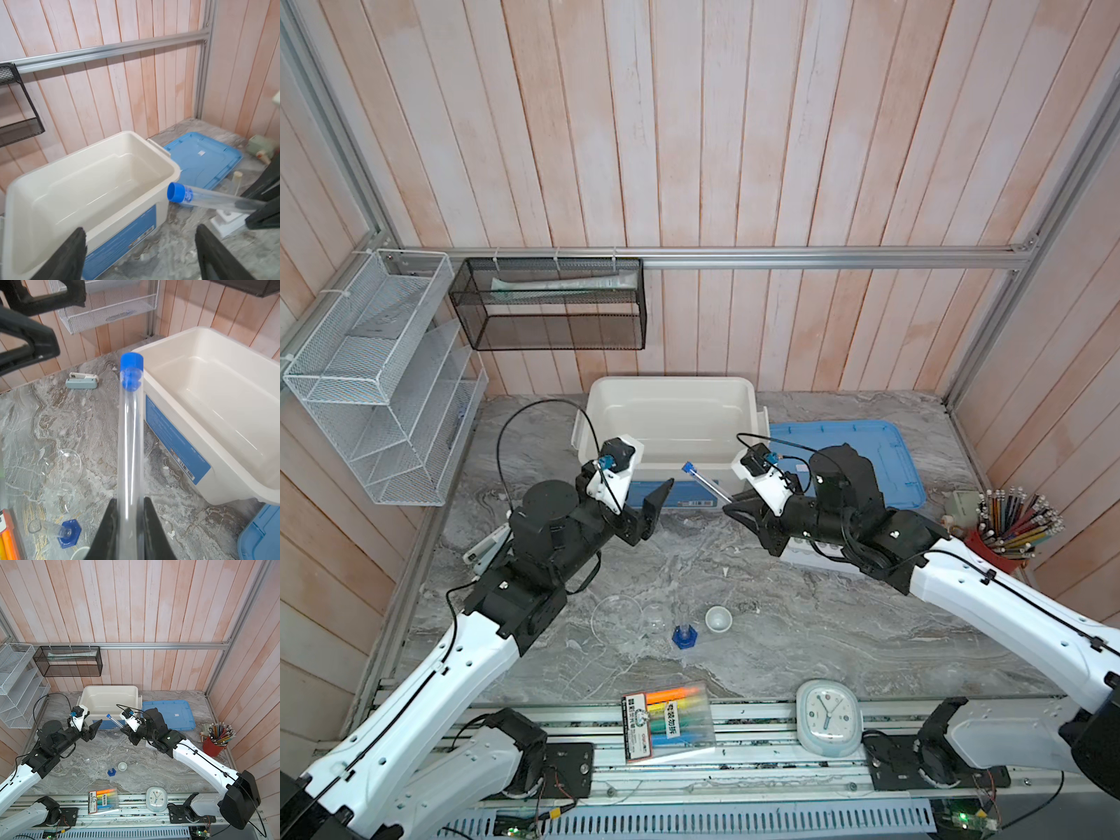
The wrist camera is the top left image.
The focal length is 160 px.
The approach-axis offset between the TCP and the cap located at (175, 192) is 1.6 in.
The arm's lateral step to align the jaws with the cap located at (175, 192) is 1.2 in right.
